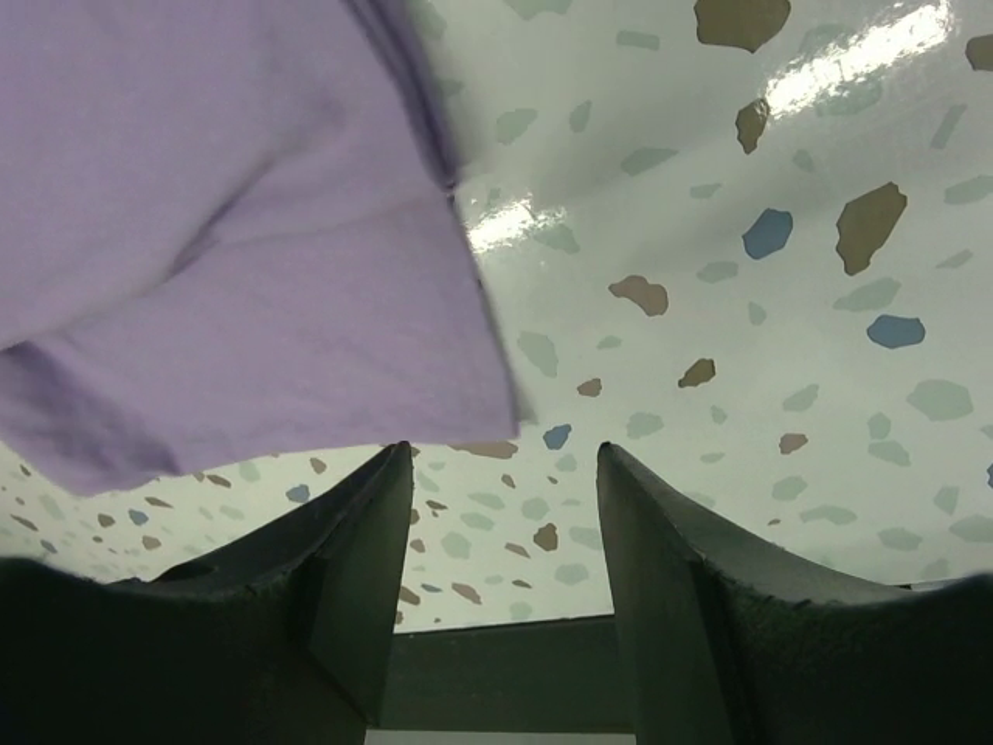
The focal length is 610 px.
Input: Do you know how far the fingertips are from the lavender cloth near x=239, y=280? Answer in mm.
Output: The gap is 143 mm.
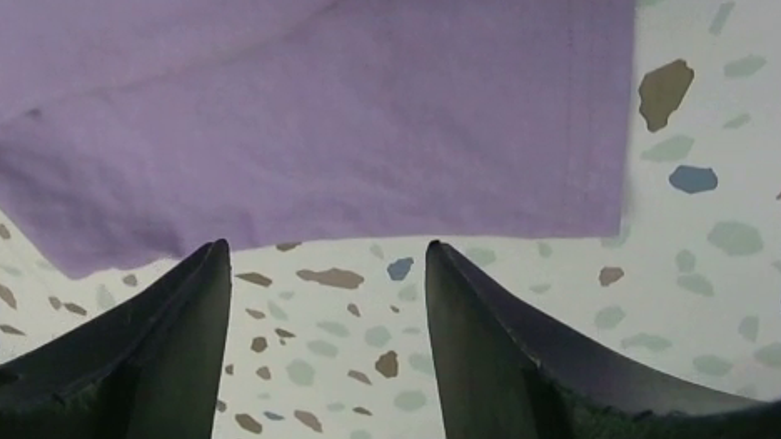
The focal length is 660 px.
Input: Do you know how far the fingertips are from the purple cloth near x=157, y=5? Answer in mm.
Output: The gap is 140 mm.
